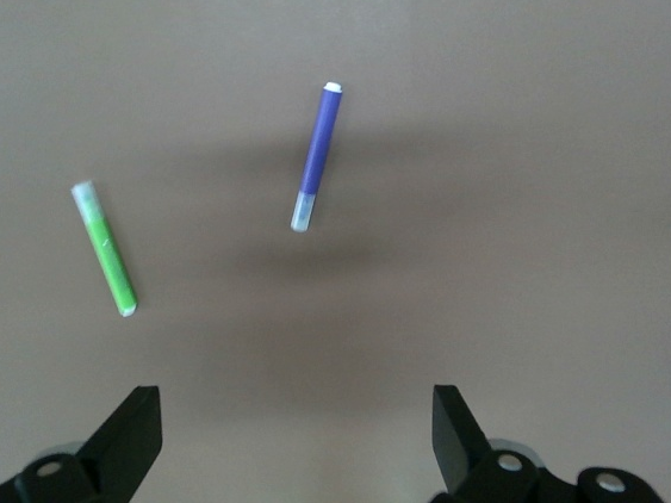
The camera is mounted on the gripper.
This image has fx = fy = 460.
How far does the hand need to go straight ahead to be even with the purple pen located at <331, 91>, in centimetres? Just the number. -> 23.1
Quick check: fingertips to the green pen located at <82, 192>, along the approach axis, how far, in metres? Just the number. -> 0.258
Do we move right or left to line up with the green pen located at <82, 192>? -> left
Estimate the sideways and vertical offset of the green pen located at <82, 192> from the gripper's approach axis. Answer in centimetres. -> 21.1 to the left, then 6.7 up
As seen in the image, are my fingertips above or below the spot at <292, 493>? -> above
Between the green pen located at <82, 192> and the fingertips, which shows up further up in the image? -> the green pen located at <82, 192>
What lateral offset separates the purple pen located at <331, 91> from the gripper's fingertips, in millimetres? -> 14 to the right
